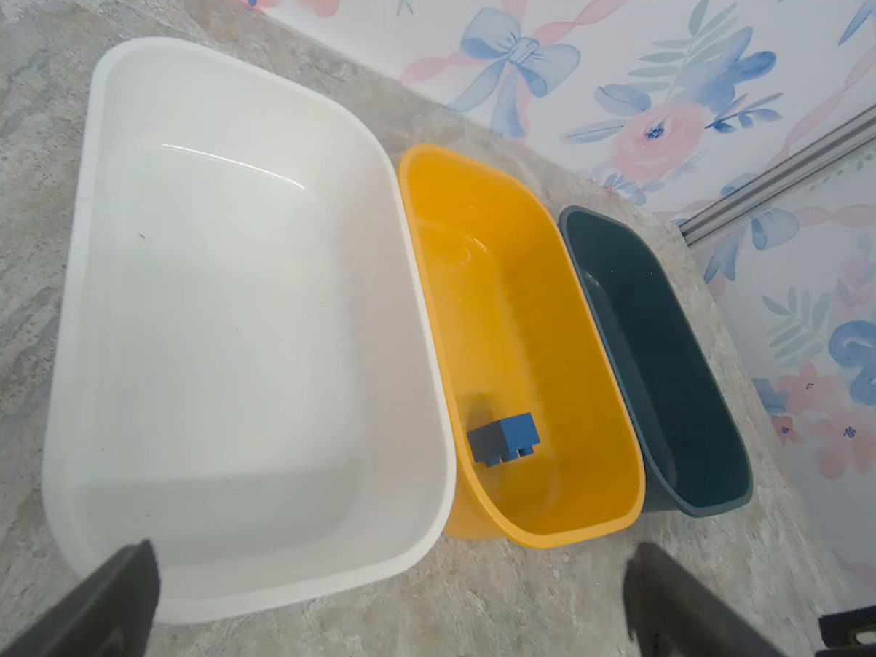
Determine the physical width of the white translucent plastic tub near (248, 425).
Approx. 16.1 cm

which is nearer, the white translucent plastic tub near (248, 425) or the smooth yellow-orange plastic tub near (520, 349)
The white translucent plastic tub

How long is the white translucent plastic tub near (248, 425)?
Approx. 24.7 cm

